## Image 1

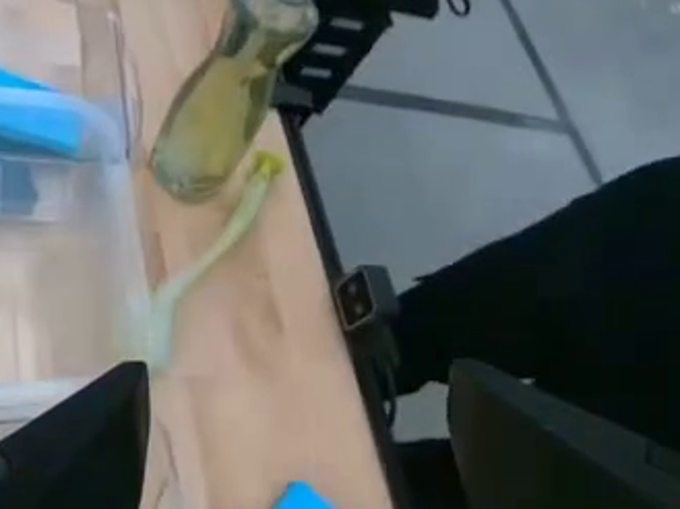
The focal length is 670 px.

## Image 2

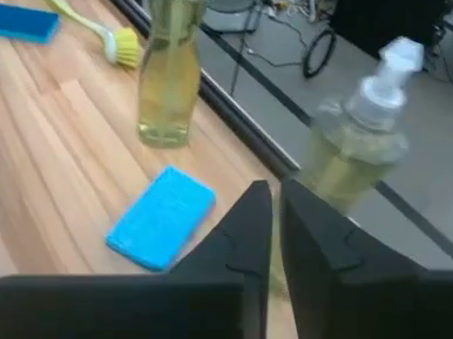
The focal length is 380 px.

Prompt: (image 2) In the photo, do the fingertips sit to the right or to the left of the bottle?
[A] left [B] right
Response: A

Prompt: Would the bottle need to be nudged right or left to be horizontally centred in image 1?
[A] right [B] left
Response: A

